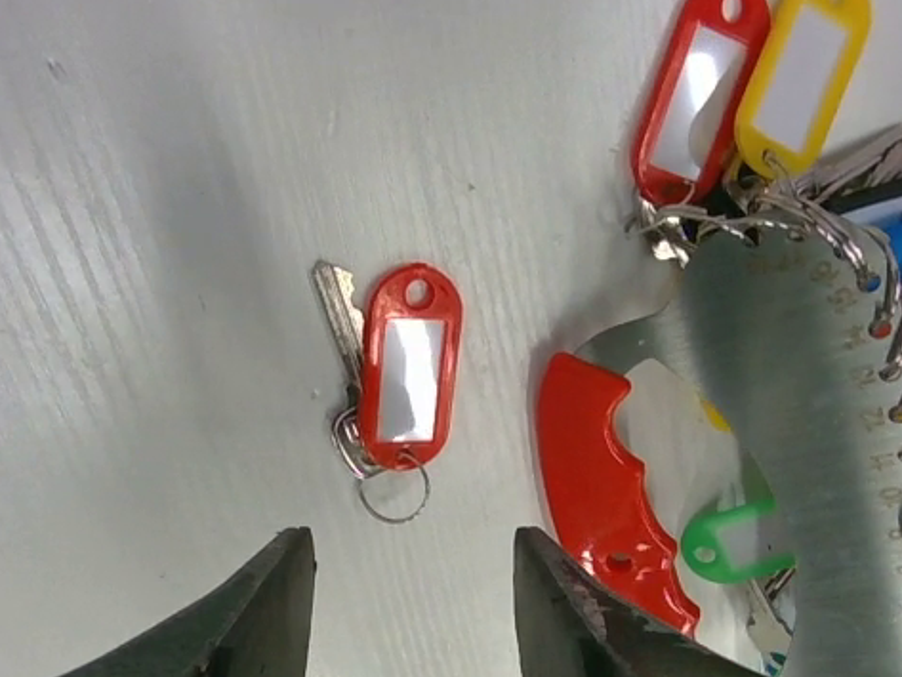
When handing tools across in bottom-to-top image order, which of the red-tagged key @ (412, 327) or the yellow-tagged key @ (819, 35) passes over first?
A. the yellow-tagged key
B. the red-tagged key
B
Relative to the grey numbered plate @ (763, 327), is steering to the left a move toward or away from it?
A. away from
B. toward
A
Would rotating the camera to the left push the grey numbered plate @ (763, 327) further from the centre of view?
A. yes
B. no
A
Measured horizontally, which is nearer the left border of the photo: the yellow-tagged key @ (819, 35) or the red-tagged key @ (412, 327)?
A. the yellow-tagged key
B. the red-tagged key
B
